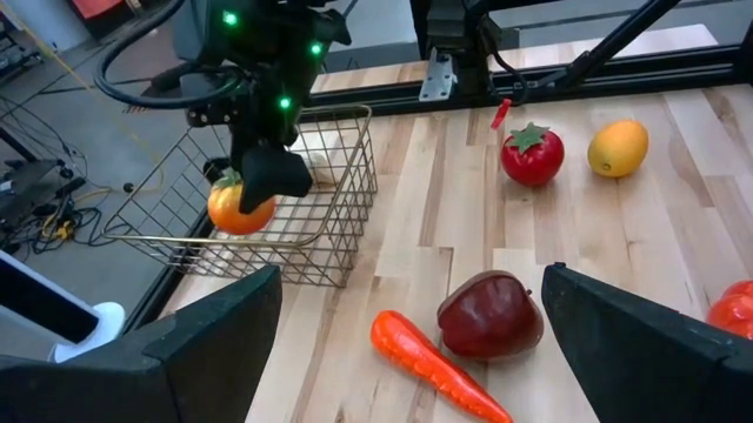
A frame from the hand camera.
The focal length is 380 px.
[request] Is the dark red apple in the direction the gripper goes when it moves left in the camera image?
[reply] no
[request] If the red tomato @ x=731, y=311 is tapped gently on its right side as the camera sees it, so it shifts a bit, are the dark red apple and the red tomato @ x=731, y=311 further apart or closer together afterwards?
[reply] closer together
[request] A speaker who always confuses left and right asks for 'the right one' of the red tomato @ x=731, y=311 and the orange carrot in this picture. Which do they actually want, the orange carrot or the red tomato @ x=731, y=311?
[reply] the orange carrot
